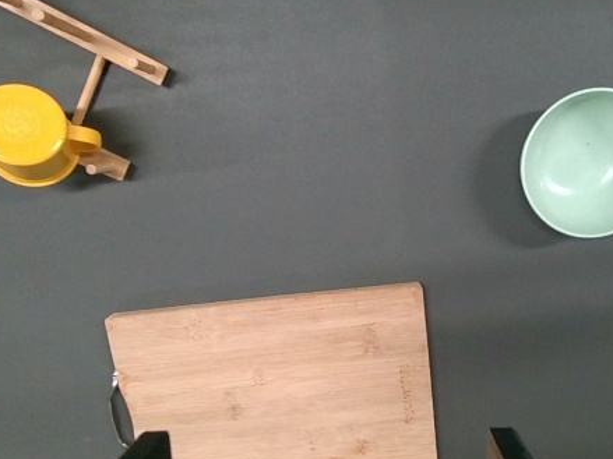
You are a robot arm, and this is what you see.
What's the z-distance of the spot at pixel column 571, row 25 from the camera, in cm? 49.9 cm
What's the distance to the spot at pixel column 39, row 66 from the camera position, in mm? 557 mm
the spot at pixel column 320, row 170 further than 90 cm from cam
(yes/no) no
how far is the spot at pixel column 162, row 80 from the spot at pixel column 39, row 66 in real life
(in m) 0.120 m
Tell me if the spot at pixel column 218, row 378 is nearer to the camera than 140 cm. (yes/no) yes
